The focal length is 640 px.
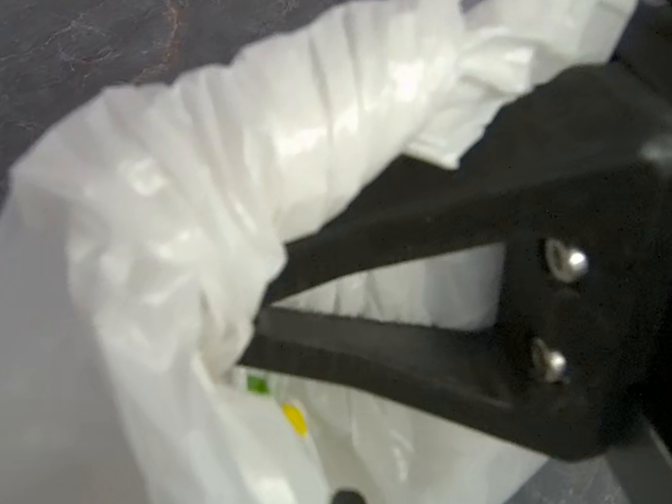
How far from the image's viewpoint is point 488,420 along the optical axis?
0.117 metres

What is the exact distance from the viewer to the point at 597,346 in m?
0.103

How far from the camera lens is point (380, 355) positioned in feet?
0.365

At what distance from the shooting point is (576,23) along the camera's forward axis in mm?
90

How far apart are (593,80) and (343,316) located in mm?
53

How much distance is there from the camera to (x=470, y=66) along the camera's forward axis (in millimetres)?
88

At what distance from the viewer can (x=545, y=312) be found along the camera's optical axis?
10.5 centimetres

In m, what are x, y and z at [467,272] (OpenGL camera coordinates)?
(0.023, -0.003, -0.116)

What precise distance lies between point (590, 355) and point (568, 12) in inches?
1.93

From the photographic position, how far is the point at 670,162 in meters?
0.083

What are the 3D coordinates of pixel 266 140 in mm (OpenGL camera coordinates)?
(-9, 13, -77)

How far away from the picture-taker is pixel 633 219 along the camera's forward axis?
88 mm

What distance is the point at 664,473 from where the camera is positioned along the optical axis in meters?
0.108

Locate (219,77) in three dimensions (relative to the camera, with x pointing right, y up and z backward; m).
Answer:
(-0.015, 0.021, -0.080)

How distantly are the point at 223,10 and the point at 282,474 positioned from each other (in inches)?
20.70
